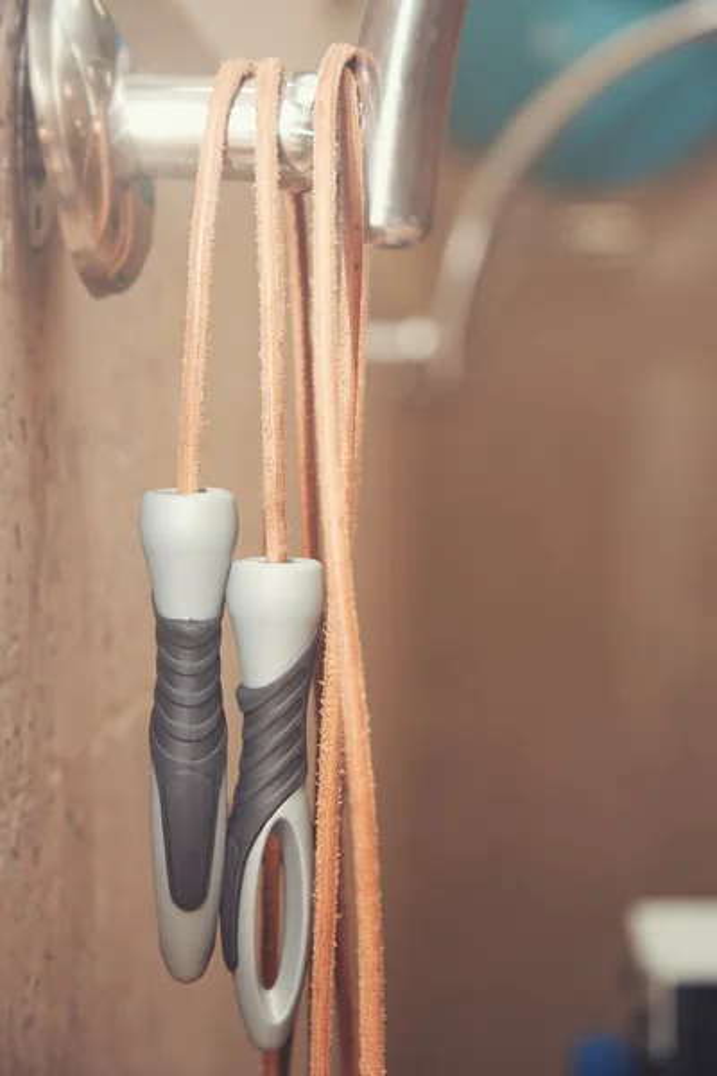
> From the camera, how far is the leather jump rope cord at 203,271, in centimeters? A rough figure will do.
About 53 cm from the camera.
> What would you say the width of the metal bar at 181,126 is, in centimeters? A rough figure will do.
Looks like 3 cm.
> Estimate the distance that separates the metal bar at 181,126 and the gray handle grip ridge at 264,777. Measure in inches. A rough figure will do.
~9 in
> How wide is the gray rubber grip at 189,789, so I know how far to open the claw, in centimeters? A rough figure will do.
Around 2 cm, I'd say.
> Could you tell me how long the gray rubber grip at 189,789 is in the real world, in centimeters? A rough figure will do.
11 cm end to end.
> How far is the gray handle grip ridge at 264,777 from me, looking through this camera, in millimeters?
Estimated at 540 mm.
